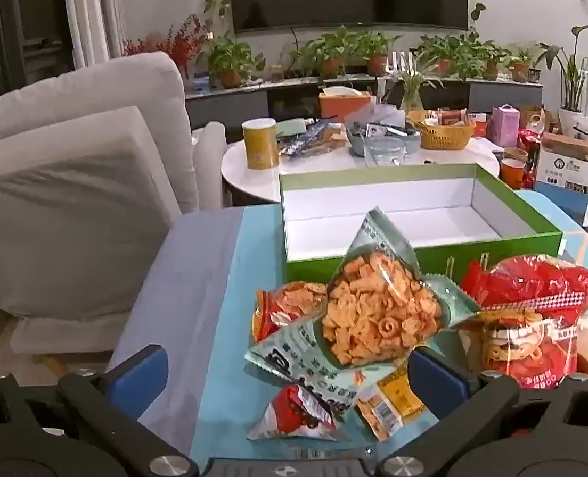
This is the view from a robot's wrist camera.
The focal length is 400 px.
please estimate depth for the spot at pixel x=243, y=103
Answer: That's 7.7 feet.
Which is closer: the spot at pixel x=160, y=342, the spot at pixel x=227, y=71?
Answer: The spot at pixel x=160, y=342, it seems.
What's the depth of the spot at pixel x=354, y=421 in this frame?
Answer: 0.9 feet or so.
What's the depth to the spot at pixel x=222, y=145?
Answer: The camera is 3.6 feet from the spot at pixel x=222, y=145.
